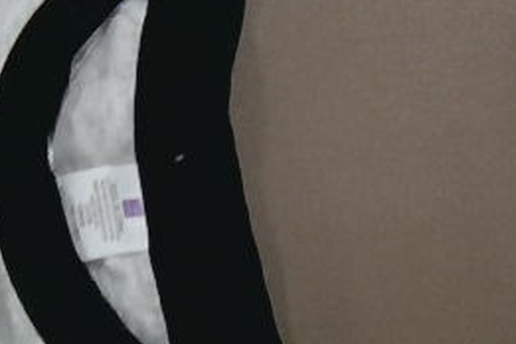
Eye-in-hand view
How wide do my fingers need to spread to hold the white label seen at (x=101, y=220)?
21 millimeters
From the camera, how far is the white label seen at (x=101, y=220)?
254 millimeters
What depth does the camera see the black collar seen at (x=16, y=155) at?
260 millimeters
What's the spatial distance between the white label seen at (x=101, y=220) and the black collar seen at (x=16, y=155)?
32 millimeters
